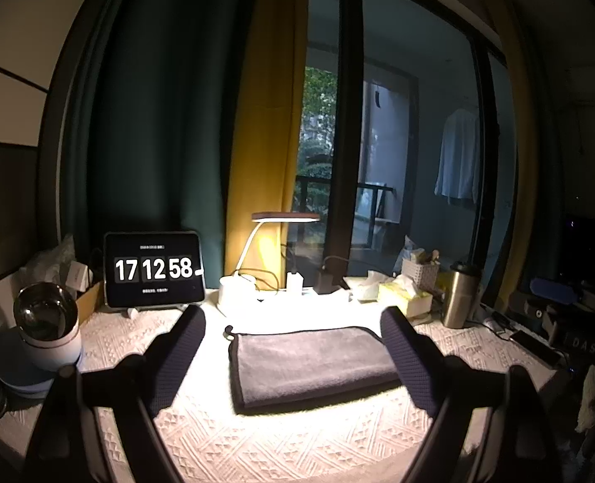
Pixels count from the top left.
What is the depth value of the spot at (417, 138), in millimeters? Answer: 2197 millimeters.
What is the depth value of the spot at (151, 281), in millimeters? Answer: 518 millimeters.
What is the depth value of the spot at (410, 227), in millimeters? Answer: 2473 millimeters.
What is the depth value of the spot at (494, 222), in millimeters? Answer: 1093 millimeters.
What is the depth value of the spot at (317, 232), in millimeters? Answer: 916 millimeters.
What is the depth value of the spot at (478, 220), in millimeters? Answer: 1060 millimeters.
